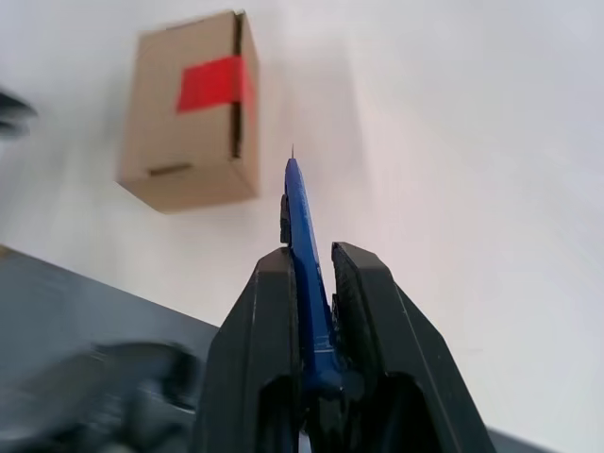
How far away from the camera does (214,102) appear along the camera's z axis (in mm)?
274

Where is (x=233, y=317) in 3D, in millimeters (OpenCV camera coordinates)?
(-11, 16, 66)

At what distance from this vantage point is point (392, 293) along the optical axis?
0.07 m

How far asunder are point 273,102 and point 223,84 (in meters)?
0.07

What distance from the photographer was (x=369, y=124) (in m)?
0.30

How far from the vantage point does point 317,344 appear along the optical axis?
0.223 ft

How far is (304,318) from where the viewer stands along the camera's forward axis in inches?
2.84

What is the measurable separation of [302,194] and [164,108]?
224 millimetres

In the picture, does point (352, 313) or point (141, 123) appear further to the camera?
point (141, 123)

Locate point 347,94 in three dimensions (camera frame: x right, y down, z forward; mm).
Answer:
(45, -112, 315)

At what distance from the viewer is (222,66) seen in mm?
284

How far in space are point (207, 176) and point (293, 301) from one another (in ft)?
0.71

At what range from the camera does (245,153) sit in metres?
0.27

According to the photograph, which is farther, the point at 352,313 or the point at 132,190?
the point at 132,190

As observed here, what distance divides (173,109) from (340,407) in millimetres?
271

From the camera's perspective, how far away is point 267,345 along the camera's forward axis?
0.06m

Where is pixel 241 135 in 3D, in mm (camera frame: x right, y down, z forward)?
(-38, -65, 263)

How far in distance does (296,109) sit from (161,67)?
0.384 feet

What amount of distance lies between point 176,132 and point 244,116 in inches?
2.08

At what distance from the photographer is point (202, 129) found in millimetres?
268

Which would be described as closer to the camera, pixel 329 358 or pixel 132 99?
pixel 329 358
